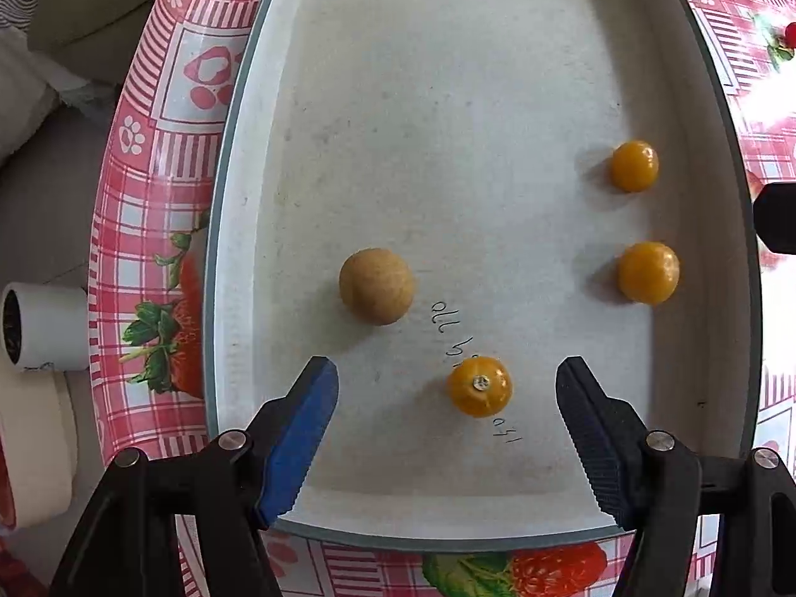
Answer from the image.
The breadth of the yellow cherry tomato at 479,386 is about 2.2 cm.
The yellow cherry tomato at 479,386 sits 12.8 cm from the camera.
Measured from the camera, the white tray is 16.7 cm away.
